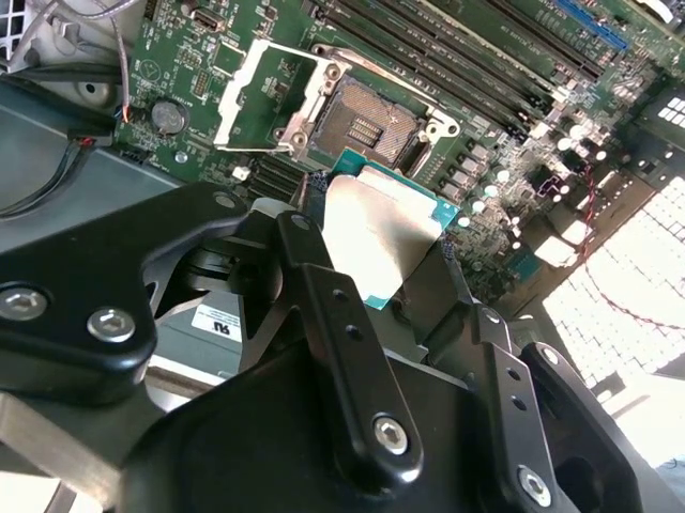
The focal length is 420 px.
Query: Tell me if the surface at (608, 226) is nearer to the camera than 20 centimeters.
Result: No.
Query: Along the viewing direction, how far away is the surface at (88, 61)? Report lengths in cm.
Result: 26.7 centimeters.
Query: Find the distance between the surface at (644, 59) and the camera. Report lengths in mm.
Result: 242 millimeters.
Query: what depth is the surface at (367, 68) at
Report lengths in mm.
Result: 247 millimeters.
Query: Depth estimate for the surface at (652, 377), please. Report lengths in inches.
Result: 8.0 inches.
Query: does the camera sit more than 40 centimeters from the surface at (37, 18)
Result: No.
